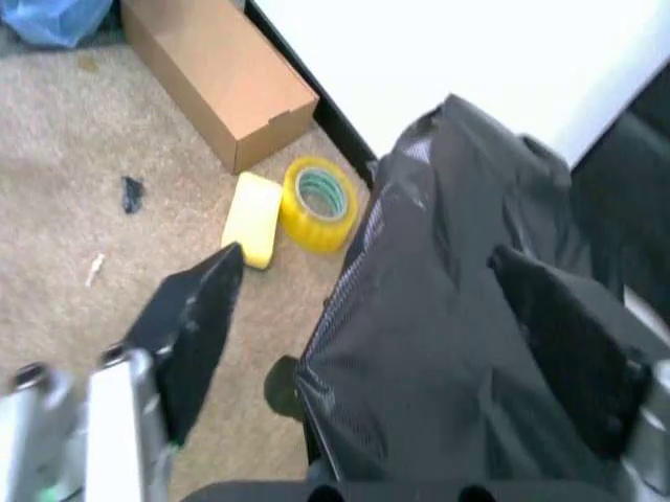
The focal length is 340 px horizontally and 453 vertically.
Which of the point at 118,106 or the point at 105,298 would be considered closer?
the point at 105,298

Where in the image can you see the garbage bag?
[460, 346]

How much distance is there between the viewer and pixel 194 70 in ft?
1.788

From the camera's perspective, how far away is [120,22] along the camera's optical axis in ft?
1.951

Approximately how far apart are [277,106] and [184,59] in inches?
6.23

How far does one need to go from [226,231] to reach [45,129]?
270 millimetres

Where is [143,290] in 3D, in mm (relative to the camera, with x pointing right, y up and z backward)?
(-228, -34, -411)

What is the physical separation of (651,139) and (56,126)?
71.0 centimetres

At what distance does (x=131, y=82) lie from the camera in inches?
21.92

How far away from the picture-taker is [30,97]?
1.565 ft

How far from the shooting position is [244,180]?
511 millimetres

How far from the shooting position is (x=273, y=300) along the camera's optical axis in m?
0.474

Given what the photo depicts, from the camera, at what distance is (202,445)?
358 mm

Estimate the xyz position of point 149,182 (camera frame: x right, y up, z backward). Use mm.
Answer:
(-261, 75, -484)

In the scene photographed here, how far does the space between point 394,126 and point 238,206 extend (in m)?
0.279

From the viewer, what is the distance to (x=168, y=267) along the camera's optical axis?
437 millimetres
